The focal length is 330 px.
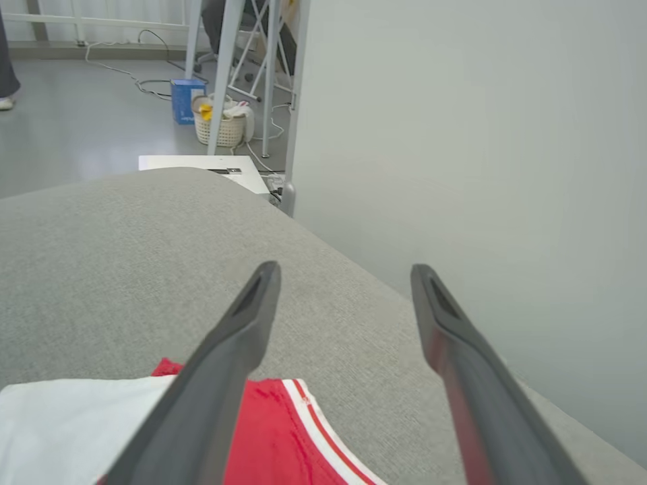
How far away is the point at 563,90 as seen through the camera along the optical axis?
1.121 ft

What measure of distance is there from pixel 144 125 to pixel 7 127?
495 mm

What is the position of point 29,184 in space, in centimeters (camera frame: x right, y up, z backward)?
(-89.9, 17.7, -101.3)

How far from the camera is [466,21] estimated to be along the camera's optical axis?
39.4cm

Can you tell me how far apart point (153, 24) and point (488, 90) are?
110.73 inches

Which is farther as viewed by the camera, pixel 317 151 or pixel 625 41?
pixel 317 151

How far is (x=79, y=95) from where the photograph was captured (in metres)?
1.663

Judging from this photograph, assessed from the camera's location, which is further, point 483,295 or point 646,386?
point 483,295

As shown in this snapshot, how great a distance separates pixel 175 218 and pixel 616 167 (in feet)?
1.635

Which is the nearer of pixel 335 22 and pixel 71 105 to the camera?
pixel 335 22

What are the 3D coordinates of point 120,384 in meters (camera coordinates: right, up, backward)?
(-0.147, -0.103, -0.242)

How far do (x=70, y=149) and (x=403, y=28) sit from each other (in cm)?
129.6

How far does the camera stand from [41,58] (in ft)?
6.667

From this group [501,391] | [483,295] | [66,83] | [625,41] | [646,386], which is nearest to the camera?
[501,391]

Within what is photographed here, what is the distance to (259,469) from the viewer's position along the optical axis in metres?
0.205

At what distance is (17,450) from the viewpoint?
0.665ft

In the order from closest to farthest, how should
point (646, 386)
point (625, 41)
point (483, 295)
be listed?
point (625, 41) → point (646, 386) → point (483, 295)

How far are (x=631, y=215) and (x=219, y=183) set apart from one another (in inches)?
20.87

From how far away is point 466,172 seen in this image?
1.487 ft

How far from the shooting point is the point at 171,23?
2.445 m

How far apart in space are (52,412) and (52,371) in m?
0.034

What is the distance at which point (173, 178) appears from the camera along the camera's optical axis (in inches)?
20.09

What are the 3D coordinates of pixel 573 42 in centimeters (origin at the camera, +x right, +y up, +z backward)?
(25.6, 20.5, -32.2)
